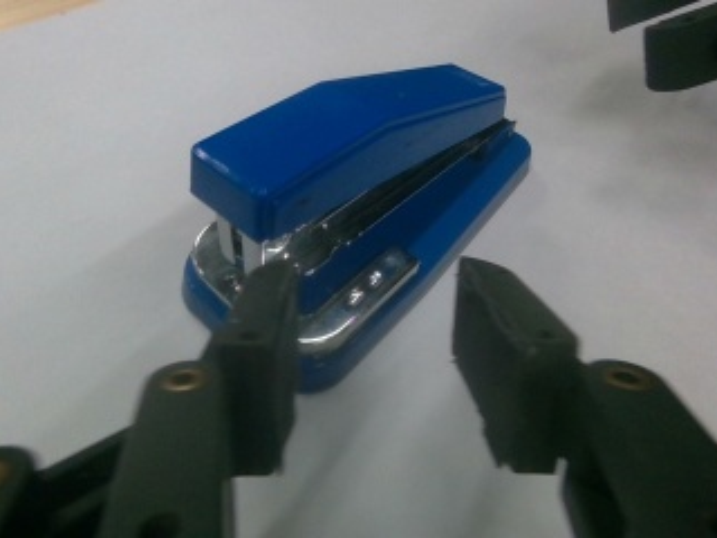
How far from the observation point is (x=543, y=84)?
0.237 m

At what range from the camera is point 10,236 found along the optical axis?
14.9cm

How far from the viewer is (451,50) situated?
0.250 meters

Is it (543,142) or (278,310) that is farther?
(543,142)

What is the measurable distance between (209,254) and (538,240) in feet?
0.363

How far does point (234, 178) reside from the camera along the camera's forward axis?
0.306 ft

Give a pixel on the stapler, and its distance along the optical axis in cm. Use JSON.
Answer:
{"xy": [359, 189], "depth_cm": 11.5}

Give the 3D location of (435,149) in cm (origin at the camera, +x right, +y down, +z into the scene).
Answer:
(2.2, -3.4, 14.0)

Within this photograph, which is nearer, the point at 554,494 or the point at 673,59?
the point at 554,494

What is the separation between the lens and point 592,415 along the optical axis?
65mm

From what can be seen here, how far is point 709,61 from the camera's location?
0.589 feet

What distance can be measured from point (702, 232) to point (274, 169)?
0.550 ft

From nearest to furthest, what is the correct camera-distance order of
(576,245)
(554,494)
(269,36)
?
(554,494), (576,245), (269,36)

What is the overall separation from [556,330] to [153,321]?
0.107 m

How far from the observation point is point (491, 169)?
0.178 metres

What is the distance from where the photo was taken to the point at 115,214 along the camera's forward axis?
0.159 meters

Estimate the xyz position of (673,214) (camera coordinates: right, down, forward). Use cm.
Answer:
(11.7, -2.1, 18.8)

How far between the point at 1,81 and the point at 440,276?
201 mm
